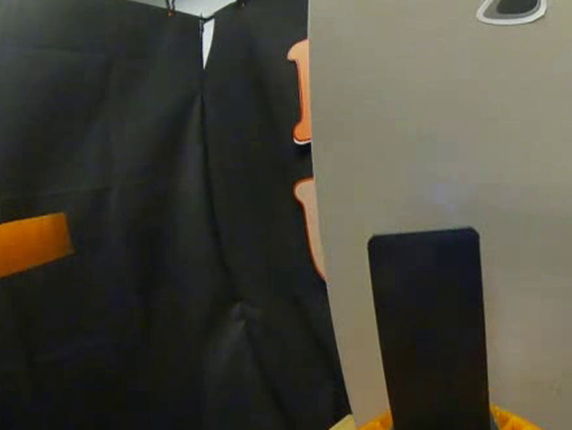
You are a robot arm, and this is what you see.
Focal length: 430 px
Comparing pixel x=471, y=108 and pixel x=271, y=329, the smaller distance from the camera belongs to pixel x=471, y=108.
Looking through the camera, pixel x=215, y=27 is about 81.2 cm away.
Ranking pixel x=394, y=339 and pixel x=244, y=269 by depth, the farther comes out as pixel x=244, y=269.
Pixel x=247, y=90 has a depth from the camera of 77.8 cm.
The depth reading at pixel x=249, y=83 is 77.5 cm.
